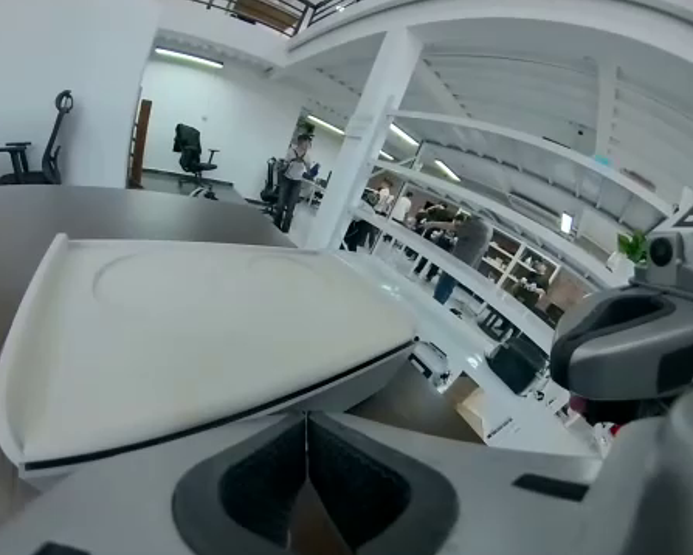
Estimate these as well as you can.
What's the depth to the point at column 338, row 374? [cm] The camera sees the point at column 338, row 374 at a depth of 13.2 centimetres.
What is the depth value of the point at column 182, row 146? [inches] The depth of the point at column 182, row 146 is 134.6 inches.
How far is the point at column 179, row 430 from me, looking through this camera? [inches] The camera sees the point at column 179, row 430 at a depth of 2.3 inches.
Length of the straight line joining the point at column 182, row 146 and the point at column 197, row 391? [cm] The distance of the point at column 182, row 146 from the point at column 197, row 391 is about 512.4 centimetres.
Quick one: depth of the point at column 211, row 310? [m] The z-distance from the camera to the point at column 211, row 310 is 0.115 metres.
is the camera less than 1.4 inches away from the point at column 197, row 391 no
